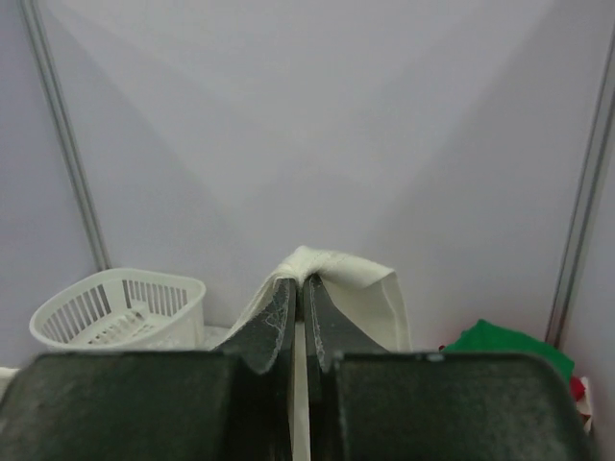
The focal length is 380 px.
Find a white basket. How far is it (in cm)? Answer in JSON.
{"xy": [118, 307], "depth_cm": 114.7}
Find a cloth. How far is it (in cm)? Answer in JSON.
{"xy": [485, 336], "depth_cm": 73.6}
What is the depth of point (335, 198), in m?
0.84
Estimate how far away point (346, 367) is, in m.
0.04
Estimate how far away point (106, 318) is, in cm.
112.3
